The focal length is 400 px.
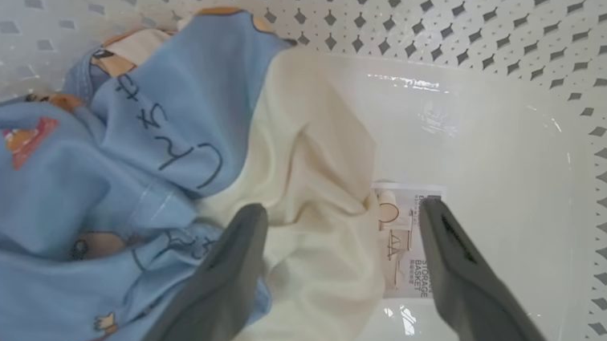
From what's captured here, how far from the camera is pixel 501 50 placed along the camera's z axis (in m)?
0.151

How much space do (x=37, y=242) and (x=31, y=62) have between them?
7.6cm

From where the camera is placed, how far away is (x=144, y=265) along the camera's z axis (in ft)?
0.469

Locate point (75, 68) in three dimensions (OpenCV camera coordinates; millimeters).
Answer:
(-97, -44, 176)

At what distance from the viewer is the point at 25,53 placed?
0.160 metres

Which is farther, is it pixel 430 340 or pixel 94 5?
pixel 430 340

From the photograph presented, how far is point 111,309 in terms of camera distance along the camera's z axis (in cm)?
14.6

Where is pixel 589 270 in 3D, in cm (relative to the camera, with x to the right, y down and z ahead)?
(12.4, 4.5, 15.7)

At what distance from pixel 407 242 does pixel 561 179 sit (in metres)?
0.084

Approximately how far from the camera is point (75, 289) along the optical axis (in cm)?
14.2

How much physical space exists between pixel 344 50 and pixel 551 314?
0.515 ft

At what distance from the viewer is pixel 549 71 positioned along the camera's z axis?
0.147 metres

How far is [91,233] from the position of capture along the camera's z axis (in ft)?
0.496

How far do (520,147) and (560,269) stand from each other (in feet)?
0.195

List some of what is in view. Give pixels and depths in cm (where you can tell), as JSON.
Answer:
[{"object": "paper label", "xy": [405, 249], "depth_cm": 21.2}, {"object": "clothes", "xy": [107, 184]}]

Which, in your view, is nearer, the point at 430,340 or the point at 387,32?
the point at 387,32

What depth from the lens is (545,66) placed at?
14.7 cm
